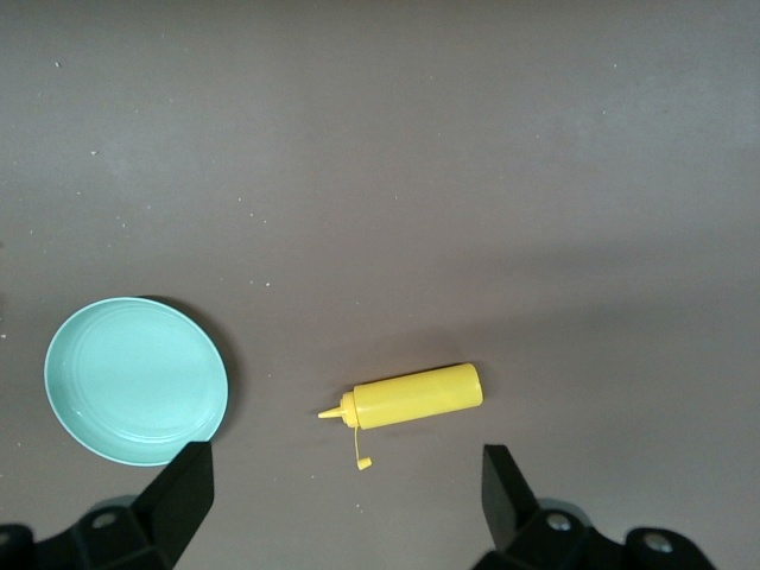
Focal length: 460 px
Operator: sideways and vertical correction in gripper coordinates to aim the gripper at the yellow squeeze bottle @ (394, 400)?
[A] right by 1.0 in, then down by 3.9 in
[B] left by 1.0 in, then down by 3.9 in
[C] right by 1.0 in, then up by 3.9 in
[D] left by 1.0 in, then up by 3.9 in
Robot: [A] right by 1.0 in, then down by 3.9 in
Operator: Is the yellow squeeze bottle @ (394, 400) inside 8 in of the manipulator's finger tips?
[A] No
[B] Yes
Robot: [A] No
